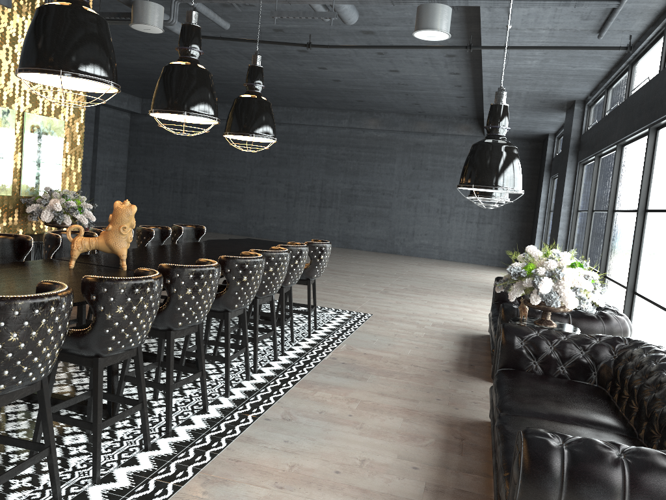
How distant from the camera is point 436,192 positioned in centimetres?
1769

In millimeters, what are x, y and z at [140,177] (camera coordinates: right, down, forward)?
(-6792, -2349, 20313)

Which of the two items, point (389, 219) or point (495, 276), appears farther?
point (389, 219)

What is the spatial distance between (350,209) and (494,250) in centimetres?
461

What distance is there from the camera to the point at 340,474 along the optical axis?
3396 millimetres

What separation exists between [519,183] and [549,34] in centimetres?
451

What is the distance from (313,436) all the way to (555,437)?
2008 millimetres

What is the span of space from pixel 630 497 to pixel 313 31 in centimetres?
897

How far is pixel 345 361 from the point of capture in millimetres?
5740

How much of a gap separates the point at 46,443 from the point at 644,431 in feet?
10.1

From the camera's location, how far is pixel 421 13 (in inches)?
221

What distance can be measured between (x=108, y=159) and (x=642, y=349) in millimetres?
18644

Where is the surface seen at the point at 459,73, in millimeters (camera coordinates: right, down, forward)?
(2570, -3456, 11718)

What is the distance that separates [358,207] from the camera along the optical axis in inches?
722

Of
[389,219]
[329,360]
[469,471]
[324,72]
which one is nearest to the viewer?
[469,471]

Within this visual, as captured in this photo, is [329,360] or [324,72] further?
[324,72]

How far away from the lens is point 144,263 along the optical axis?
4.71 meters

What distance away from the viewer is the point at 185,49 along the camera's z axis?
4.97 metres

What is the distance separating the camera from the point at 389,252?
18.2 meters

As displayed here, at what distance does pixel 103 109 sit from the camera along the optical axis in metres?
18.9

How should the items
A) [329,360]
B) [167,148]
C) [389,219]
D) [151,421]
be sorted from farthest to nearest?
[167,148], [389,219], [329,360], [151,421]

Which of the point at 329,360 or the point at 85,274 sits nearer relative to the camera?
the point at 85,274

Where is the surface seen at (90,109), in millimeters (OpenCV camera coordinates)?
(-7779, -4334, 18517)
